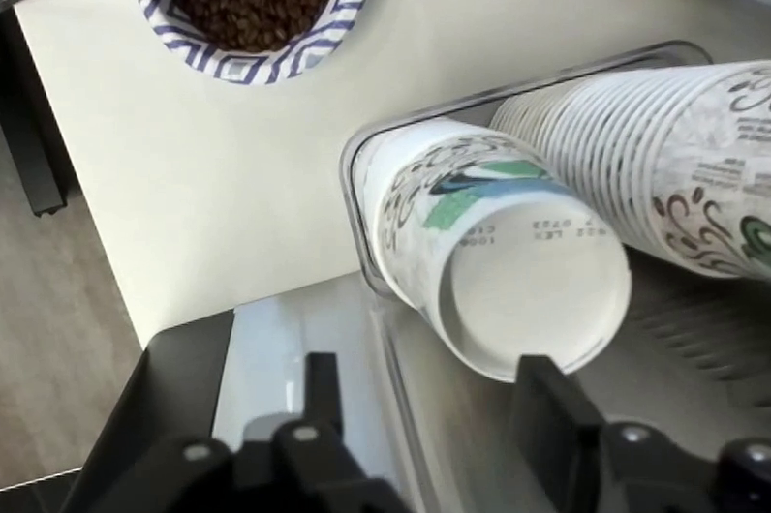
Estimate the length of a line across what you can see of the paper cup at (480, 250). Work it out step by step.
Real size ≈ 6.6 cm
Opposite edges: (419, 310), (554, 179)
Size in the image = √((554 - 419)² + (310 - 179)²) = 188 px
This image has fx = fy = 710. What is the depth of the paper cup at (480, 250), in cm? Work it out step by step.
Distance = focal length × real size / size in the image = 710 × 6.6 / 188 = 24.9 cm
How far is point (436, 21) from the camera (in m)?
0.484
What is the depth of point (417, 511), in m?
0.273
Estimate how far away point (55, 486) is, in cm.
159.4
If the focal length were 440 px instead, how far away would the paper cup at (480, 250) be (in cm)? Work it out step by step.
Distance = focal length × real size / size in the image = 440 × 6.6 / 188 = 15.4 cm
